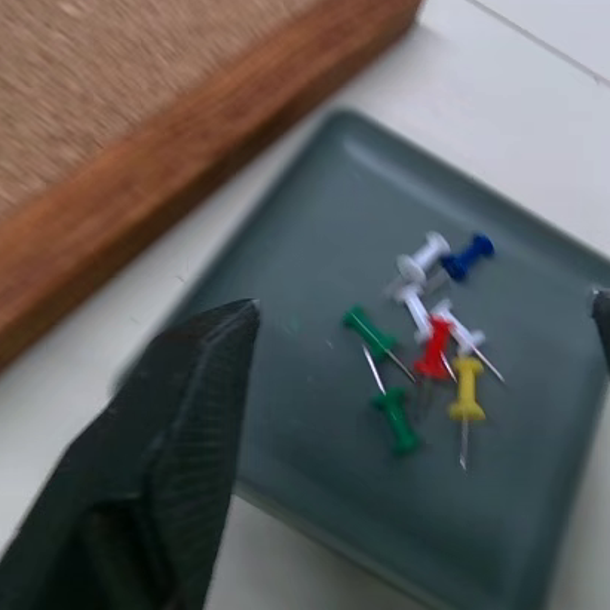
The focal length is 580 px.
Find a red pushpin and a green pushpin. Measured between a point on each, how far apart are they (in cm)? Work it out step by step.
Red pushpin: at (432, 365), depth ≈ 13.9 cm
Green pushpin: at (380, 343), depth ≈ 13.8 cm
Difference in the image plane ≈ 1.4 cm
Depth difference = 13.9 - 13.8 = 0.1 cm
Straight-line distance = sqrt(difference in the image plane^2 + depth difference^2) = sqrt(1.4^2 + 0.1^2) = 1.4 cm
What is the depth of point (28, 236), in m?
0.113
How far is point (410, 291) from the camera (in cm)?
14.6
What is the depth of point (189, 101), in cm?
13.7
